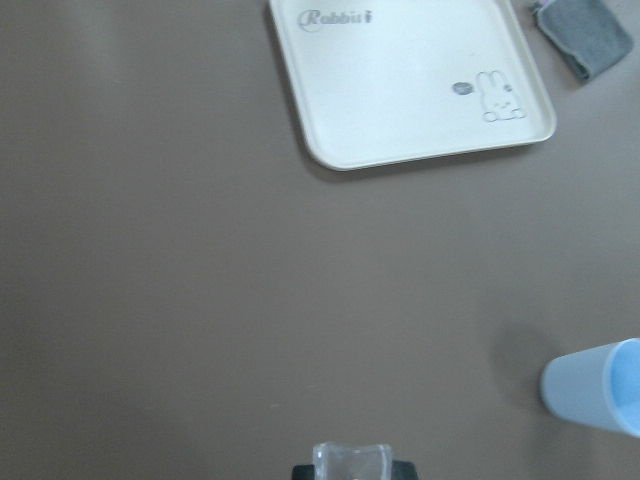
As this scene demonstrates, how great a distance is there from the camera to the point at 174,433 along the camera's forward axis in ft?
1.079

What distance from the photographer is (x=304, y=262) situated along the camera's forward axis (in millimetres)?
391

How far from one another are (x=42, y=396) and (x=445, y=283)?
326 millimetres

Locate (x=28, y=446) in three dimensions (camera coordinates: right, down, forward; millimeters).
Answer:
(-192, 134, 304)

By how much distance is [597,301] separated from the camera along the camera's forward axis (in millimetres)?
458

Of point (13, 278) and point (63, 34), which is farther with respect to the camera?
point (63, 34)

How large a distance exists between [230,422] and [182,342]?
6.8 cm

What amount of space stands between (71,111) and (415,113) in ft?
1.016

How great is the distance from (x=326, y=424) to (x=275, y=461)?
4.6cm

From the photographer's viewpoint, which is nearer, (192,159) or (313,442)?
(313,442)

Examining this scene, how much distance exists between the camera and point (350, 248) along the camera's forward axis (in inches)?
15.94

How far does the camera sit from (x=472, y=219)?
1.467 feet

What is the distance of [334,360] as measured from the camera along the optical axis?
373 mm

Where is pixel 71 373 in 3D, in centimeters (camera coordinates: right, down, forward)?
(-17.3, 9.1, 32.3)

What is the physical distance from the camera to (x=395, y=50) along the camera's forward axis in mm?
481

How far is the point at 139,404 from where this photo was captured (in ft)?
1.078

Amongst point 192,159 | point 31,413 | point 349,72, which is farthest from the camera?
point 349,72

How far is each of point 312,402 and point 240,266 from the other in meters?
0.121

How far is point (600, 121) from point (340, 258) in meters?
0.363

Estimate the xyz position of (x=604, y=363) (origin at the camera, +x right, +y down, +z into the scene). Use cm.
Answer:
(21.8, 9.3, 35.6)

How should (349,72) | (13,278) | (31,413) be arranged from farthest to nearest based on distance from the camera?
(349,72) > (13,278) > (31,413)

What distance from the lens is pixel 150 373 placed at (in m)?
0.336
